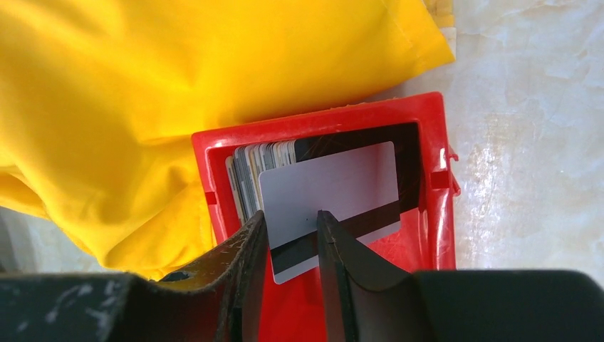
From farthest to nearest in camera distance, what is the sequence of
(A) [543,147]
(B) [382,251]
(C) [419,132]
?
(B) [382,251]
(A) [543,147]
(C) [419,132]

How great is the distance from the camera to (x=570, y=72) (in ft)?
0.533

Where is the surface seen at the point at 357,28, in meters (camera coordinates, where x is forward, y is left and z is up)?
(0.152, -0.027, 0.072)

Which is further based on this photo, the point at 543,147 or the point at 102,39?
the point at 543,147

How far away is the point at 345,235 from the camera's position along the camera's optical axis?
0.107m

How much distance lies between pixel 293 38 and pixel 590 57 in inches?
6.07

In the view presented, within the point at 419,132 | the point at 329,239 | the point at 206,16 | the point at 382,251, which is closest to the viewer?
the point at 329,239

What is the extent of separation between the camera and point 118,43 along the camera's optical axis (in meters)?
0.155

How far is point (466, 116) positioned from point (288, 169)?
0.385 feet

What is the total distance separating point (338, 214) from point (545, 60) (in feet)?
0.459

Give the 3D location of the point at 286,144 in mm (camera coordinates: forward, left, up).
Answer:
(145, 7, 13)

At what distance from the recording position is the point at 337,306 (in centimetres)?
7.5

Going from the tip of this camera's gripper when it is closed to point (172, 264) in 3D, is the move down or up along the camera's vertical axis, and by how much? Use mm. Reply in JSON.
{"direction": "down", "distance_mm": 43}

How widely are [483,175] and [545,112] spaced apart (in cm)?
4.7

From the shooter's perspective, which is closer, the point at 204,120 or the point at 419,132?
the point at 419,132

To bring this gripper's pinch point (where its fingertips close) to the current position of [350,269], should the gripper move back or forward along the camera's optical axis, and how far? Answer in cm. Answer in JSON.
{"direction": "back", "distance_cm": 7.2}

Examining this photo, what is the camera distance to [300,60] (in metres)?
0.161

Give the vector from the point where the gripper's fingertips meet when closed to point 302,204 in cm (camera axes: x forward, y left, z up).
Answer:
(-0.1, -0.4, 0.5)

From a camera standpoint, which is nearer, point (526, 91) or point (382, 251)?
point (526, 91)

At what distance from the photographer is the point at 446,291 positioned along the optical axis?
0.106ft

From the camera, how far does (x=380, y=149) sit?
16.2 centimetres

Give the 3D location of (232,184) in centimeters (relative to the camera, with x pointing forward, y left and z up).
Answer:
(16.3, 3.7, -0.6)

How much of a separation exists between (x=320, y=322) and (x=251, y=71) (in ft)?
0.595

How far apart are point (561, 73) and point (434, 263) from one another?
12.6 cm

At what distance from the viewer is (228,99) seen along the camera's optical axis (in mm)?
173

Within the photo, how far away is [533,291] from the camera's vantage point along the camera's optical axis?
3.2cm

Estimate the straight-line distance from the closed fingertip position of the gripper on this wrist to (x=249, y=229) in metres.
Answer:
0.038
